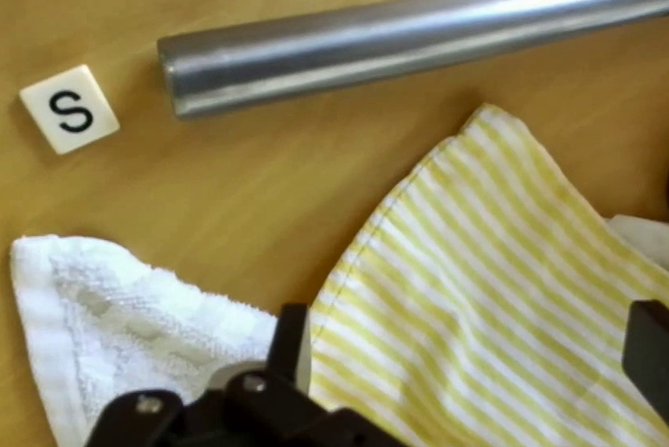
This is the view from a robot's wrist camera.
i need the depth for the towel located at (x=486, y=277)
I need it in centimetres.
22 cm
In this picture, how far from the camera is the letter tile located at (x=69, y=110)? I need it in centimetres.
16 cm
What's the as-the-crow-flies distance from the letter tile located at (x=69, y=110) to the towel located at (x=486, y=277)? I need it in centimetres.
15 cm
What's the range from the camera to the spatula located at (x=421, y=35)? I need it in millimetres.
162 mm
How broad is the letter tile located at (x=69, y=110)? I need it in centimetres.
2 cm
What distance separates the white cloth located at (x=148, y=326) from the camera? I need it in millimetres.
182 mm
